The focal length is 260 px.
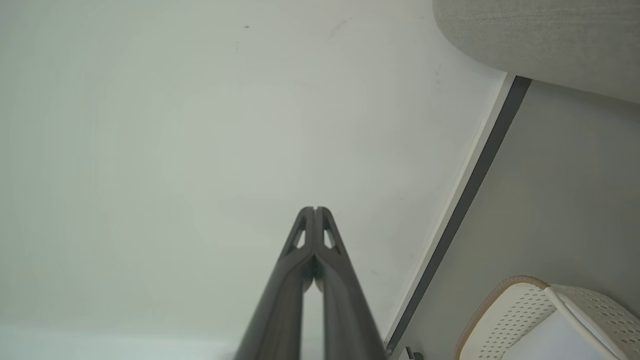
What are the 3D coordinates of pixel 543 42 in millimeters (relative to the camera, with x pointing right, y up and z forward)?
(188, 116, 213)

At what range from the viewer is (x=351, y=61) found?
0.512 metres

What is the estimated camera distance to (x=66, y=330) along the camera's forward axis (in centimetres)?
82.9

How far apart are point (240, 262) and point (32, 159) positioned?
0.538 metres

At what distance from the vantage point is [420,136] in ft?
1.961

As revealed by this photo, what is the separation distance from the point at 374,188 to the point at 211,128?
40.4cm

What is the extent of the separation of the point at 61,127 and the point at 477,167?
3.109ft

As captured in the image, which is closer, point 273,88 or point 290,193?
point 273,88

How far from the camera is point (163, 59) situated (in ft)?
1.586

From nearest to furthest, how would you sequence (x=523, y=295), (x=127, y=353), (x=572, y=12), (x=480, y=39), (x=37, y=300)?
(x=572, y=12), (x=480, y=39), (x=523, y=295), (x=37, y=300), (x=127, y=353)

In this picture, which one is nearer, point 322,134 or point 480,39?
point 480,39

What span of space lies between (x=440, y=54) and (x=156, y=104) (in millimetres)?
579

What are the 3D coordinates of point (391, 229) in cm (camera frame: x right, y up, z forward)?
(20.2, -14.1, 72.1)

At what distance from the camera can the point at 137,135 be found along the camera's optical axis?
0.544 meters

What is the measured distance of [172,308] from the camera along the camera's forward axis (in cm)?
80.8

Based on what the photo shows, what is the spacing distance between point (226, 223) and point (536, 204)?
2.336 ft

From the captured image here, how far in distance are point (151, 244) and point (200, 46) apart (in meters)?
0.525

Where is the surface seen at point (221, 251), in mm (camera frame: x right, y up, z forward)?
(-282, -204, 713)

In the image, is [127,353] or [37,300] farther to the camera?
[127,353]

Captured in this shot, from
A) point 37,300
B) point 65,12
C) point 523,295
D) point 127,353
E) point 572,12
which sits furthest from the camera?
point 127,353

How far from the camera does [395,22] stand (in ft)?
1.596

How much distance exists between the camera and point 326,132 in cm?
57.5

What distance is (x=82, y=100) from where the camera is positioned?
500mm
